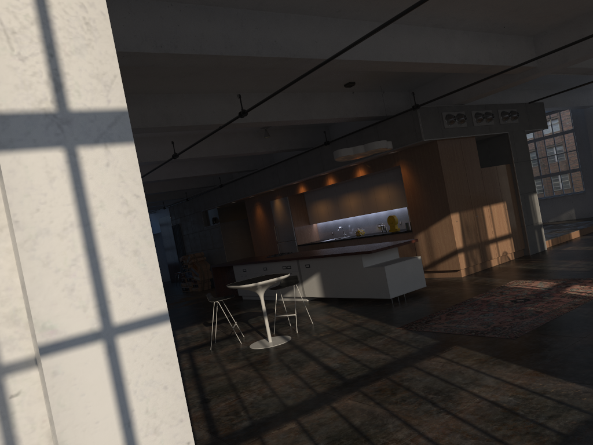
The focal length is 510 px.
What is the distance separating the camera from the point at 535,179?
60.1 feet

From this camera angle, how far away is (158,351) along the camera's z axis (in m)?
1.74

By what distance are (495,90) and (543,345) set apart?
5894mm

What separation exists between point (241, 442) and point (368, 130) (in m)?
7.77

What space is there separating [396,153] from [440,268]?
8.43 feet

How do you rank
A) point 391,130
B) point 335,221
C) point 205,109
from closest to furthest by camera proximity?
1. point 205,109
2. point 391,130
3. point 335,221

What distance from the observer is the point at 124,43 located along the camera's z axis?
15.3 ft

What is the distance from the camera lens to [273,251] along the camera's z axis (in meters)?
15.5

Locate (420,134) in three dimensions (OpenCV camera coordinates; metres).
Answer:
(1.91, -1.86, 9.56)

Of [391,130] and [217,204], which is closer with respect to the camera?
[391,130]

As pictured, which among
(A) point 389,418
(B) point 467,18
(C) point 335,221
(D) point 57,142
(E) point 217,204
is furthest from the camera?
(E) point 217,204

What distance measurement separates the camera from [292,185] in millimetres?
14130

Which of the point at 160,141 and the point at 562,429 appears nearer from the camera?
the point at 562,429

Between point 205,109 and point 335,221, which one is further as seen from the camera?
point 335,221

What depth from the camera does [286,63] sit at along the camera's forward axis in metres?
5.89

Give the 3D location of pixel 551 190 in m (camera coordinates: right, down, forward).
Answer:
(8.14, -1.50, 17.93)

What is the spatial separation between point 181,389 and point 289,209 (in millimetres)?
12706

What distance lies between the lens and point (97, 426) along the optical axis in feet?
5.28

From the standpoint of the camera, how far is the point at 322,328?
7777mm

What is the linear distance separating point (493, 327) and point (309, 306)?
4.57m

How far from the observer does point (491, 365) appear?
15.6ft

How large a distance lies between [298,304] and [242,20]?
6.37 m

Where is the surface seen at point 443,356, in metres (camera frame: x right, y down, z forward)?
(1.30, 1.27, 5.33)
